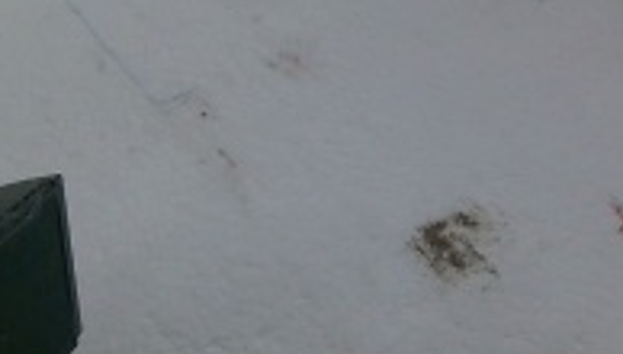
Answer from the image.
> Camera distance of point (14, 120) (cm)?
The camera is 18.4 cm from point (14, 120).
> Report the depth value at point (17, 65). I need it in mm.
It's 194 mm away.
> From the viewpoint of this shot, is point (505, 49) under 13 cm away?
nope
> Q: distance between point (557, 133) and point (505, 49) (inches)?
1.4 in
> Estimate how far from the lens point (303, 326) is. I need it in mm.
Somewhere near 165 mm.
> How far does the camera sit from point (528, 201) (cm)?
Approximately 19.8 cm.
